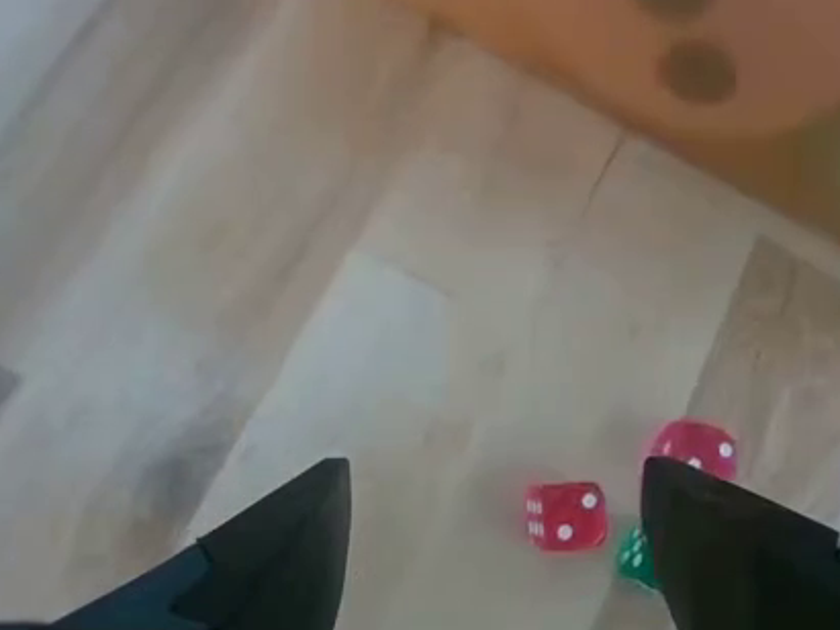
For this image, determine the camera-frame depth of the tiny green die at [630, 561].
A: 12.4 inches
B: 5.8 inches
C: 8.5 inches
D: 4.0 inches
B: 5.8 inches
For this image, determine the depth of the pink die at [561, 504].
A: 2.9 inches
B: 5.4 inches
B: 5.4 inches
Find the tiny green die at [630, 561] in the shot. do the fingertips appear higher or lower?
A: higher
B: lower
A: higher
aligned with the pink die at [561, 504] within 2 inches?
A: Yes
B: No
A: Yes
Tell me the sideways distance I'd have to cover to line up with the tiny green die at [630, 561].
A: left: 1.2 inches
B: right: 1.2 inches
B: right: 1.2 inches
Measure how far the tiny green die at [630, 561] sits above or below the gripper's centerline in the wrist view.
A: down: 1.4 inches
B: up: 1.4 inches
A: down: 1.4 inches
